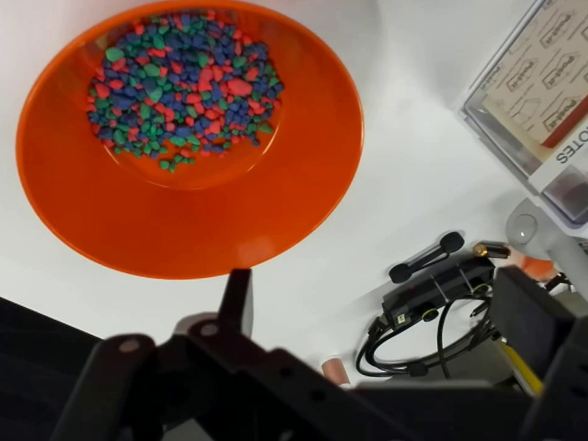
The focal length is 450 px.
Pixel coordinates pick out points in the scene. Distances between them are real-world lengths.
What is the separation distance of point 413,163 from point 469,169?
6.3 cm

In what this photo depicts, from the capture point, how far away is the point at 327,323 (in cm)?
53.3

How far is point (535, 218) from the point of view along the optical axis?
436 millimetres

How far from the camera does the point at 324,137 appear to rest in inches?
10.88

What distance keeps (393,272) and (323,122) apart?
253 mm

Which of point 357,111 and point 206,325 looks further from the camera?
point 357,111

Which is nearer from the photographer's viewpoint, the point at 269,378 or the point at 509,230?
the point at 269,378

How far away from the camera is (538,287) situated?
13.7 centimetres

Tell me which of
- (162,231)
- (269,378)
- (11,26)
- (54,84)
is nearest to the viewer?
(269,378)

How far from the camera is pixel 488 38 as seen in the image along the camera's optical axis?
0.309 metres

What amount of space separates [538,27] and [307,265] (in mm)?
265

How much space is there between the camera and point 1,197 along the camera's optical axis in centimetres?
28.5

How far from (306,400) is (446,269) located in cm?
45.0

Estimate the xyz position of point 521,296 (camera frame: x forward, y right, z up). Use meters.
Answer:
(0.140, 0.071, -0.024)

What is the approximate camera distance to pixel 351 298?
50.7 centimetres

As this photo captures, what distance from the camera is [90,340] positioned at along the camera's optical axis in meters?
1.556

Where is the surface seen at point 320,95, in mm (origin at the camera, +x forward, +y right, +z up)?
(261, 15, 73)

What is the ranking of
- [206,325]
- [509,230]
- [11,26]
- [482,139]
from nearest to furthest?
[206,325], [11,26], [482,139], [509,230]

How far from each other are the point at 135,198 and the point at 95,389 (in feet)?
0.686

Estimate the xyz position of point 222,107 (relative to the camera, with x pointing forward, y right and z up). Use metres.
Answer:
(0.273, -0.043, 0.069)

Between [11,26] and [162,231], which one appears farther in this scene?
[162,231]

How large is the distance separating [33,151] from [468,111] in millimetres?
284

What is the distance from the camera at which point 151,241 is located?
28.3 cm
